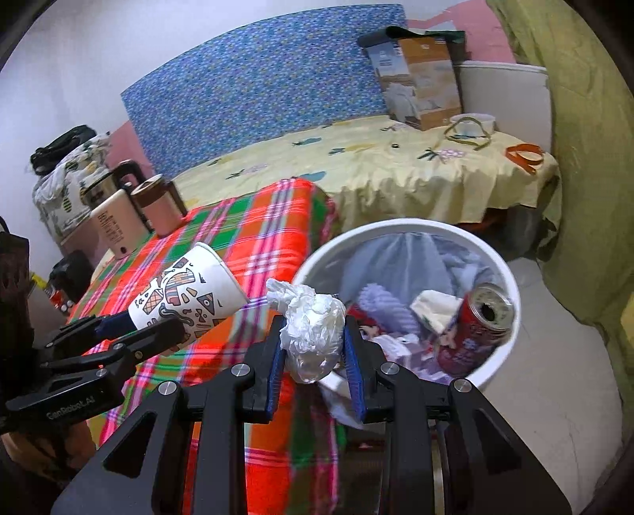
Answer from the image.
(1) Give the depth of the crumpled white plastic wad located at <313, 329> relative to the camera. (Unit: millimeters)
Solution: 101 millimeters
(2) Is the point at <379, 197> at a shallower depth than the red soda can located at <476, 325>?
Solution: no
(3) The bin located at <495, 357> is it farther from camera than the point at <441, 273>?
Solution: no
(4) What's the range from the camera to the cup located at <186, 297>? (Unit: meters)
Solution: 0.144 meters
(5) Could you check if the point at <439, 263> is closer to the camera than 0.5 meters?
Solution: yes
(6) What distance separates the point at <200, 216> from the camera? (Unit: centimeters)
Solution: 52.1 centimeters
